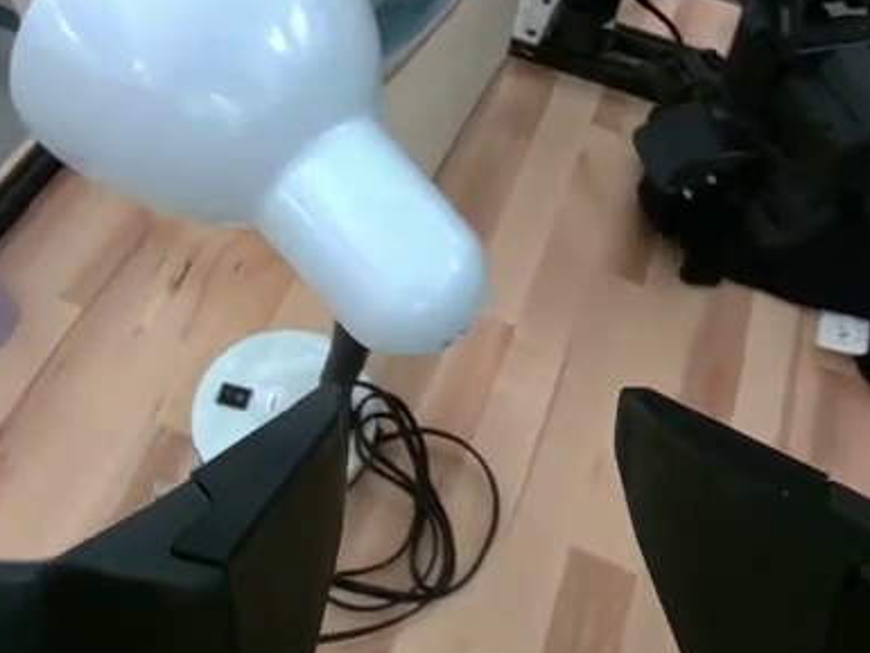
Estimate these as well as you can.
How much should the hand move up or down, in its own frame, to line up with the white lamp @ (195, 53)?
Shift 51 mm up.
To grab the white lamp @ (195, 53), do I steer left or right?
I'd say left.
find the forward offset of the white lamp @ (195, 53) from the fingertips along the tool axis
124 mm ahead.
